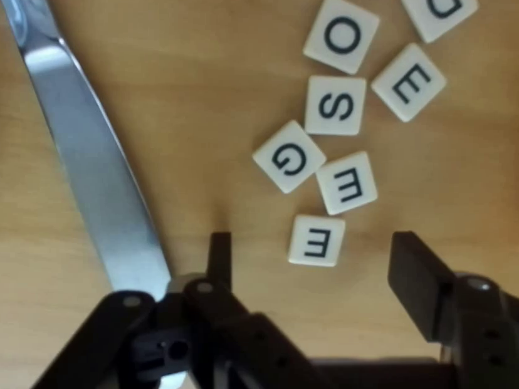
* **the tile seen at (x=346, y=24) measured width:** 0.7 inches
